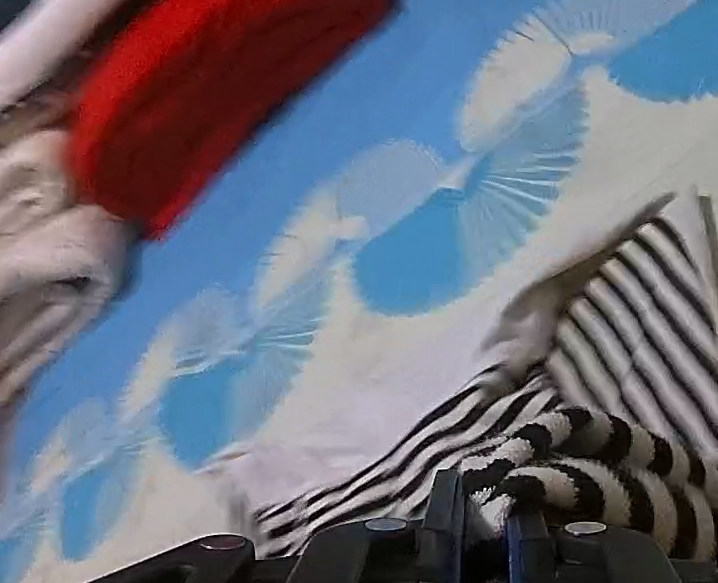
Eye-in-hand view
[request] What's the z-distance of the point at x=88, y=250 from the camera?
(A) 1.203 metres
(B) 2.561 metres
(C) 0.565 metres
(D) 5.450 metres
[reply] A
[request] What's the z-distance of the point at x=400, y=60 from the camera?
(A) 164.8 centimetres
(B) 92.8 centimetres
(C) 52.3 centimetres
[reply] B
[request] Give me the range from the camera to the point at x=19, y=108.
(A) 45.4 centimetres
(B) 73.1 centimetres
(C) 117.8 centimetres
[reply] C
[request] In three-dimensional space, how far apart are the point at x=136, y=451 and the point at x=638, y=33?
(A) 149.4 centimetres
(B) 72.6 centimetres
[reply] B
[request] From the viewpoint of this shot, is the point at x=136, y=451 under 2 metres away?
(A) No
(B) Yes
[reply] B
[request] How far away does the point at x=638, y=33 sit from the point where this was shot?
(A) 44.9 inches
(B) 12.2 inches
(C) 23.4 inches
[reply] C
